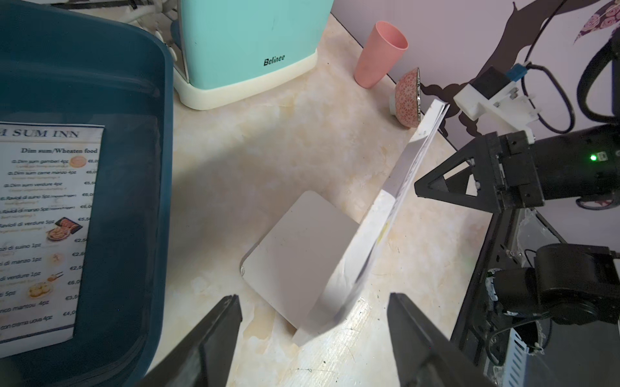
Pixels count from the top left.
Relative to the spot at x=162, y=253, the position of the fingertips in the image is lower.
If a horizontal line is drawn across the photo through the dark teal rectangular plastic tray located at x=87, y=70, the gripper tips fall below it.
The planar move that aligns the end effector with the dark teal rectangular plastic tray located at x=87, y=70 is 26.1 cm to the left and 8.7 cm up.
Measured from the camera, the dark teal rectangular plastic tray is 25.1 cm away.
